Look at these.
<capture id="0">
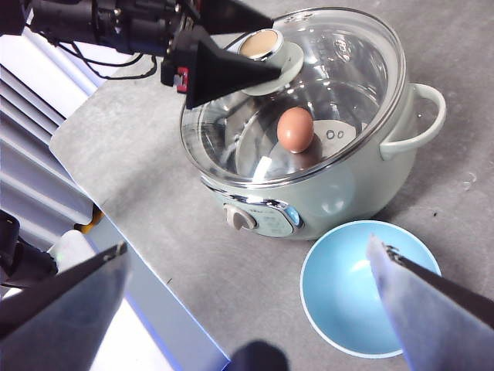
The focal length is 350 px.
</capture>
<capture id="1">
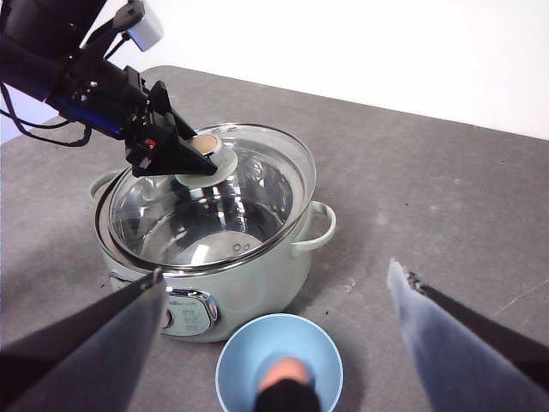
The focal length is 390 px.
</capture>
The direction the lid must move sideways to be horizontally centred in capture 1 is right.
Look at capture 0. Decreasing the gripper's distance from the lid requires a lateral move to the right.
